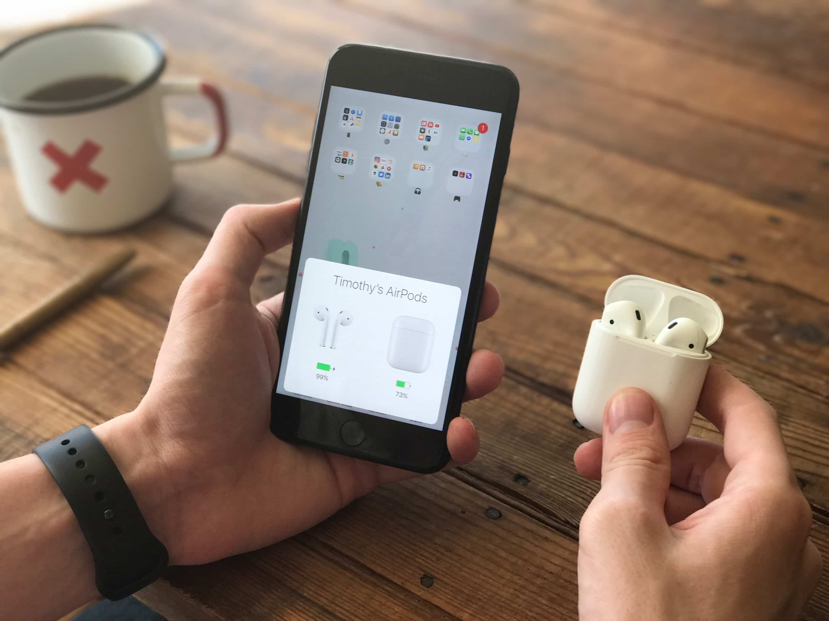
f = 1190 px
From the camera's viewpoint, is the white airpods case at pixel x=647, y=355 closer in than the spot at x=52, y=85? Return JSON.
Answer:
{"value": true}
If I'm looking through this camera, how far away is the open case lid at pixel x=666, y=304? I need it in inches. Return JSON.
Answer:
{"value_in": 15.4}
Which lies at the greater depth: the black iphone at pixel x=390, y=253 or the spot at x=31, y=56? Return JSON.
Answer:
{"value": "spot at x=31, y=56"}
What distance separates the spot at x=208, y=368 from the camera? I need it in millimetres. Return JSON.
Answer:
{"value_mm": 405}
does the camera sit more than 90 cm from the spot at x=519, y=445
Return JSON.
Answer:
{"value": false}
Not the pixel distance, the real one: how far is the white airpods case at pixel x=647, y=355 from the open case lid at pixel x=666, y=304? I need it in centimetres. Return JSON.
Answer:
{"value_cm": 2.4}
